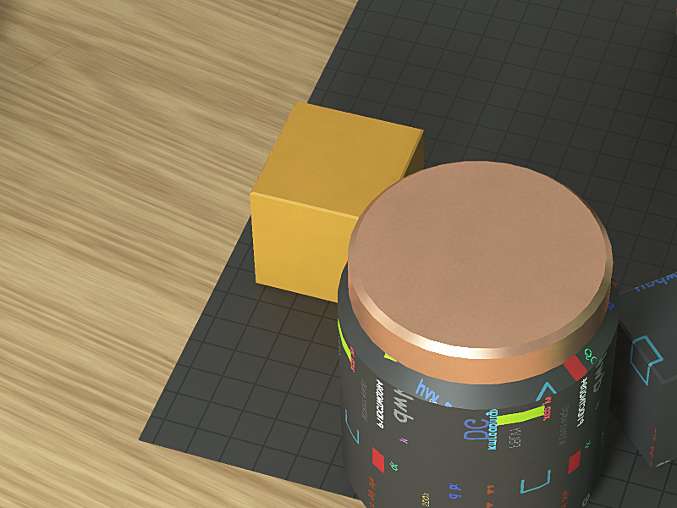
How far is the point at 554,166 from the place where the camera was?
2.660ft

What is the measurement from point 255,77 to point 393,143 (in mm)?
102

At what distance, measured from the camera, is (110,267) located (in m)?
0.785

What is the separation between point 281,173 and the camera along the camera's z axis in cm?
75.0

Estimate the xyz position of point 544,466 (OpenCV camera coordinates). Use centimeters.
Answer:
(5.9, 6.1, 67.3)

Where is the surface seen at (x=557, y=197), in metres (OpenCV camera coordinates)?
(0.062, -0.016, 0.671)

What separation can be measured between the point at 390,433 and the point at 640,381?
86 millimetres

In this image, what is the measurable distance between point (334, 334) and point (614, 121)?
137 mm

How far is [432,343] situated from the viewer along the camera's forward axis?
637 mm

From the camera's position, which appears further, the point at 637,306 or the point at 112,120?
the point at 112,120

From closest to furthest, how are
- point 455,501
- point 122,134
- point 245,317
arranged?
point 455,501 < point 245,317 < point 122,134

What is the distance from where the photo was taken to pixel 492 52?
849 millimetres

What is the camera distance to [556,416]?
0.658m

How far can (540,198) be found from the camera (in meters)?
0.671

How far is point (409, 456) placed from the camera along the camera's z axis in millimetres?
672

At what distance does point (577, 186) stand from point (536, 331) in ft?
0.570

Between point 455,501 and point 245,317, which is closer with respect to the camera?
point 455,501
